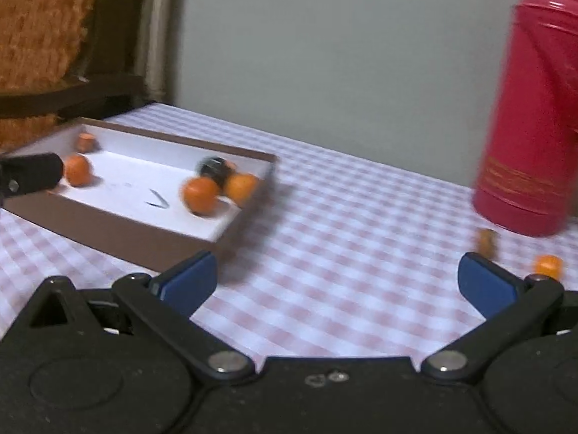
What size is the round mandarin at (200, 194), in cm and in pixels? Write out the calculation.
Actual size: about 4.1 cm
Edges: (200, 176), (200, 215)
Size in the image = 215 - 176 = 39 px
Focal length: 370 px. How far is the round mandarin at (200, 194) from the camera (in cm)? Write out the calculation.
Depth = focal length * actual size / size in the image = 370 * 4.1 / 39 = 38.9 cm
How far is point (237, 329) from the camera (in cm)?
24.3
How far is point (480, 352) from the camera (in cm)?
5.9
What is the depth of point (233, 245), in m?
0.331
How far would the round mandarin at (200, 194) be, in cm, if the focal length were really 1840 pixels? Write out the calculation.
Depth = focal length * actual size / size in the image = 1840 * 4.1 / 39 = 193.4 cm
